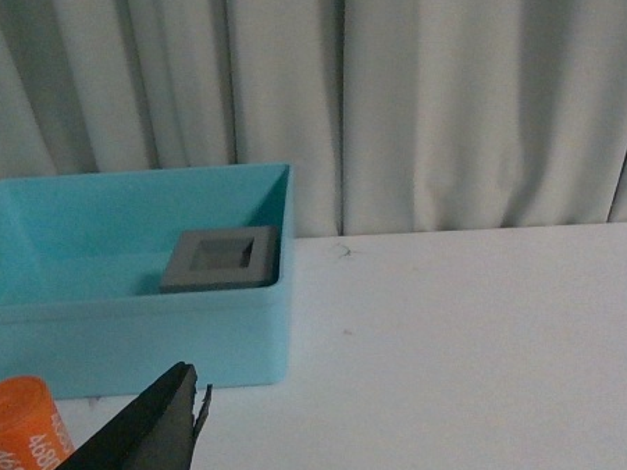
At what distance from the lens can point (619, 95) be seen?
1.792 ft

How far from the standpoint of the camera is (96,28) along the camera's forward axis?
533mm

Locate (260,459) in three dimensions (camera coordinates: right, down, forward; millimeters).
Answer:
(-38, 162, 399)

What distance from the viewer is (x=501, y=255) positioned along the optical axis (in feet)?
1.985

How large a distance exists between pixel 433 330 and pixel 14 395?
33.3cm

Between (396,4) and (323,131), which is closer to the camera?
(396,4)

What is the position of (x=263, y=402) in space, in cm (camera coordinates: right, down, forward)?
(-4.0, 13.5, 44.7)

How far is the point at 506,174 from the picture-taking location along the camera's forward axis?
0.627m

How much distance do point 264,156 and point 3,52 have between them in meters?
0.270

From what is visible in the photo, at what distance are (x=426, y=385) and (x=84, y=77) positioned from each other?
0.432 m

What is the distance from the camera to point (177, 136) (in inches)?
23.44

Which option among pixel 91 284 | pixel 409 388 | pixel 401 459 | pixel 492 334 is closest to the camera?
pixel 401 459

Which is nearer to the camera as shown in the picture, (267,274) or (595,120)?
(267,274)

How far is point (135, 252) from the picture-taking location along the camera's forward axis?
65.4cm

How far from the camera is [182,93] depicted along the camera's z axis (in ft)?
1.850

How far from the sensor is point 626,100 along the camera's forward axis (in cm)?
54.8

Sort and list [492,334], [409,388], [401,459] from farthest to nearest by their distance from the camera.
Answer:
[492,334], [409,388], [401,459]

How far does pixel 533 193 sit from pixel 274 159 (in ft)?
0.987

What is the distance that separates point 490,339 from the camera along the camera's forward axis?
0.489 m

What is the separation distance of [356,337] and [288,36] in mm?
295

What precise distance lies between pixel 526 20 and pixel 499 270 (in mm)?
253

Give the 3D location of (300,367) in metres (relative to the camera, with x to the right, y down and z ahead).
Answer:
(-0.010, 0.115, 0.478)
